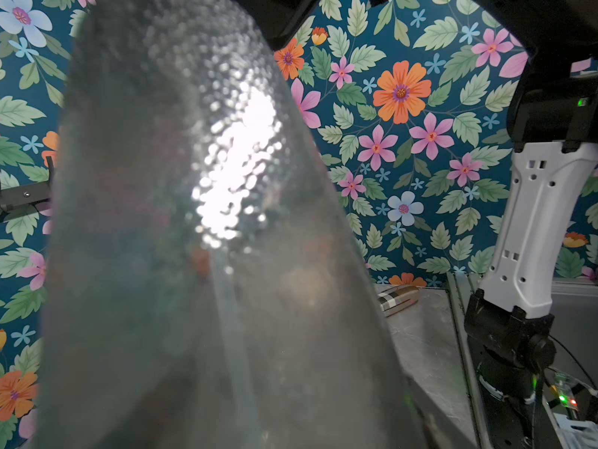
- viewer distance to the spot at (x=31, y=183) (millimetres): 456
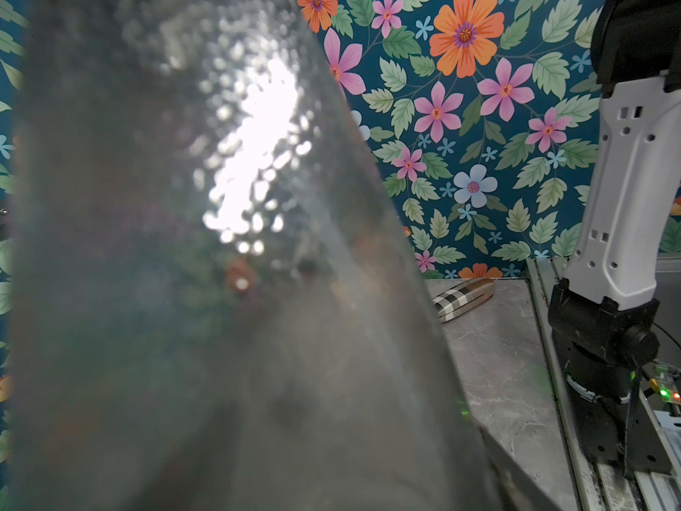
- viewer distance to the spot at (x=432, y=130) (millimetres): 568
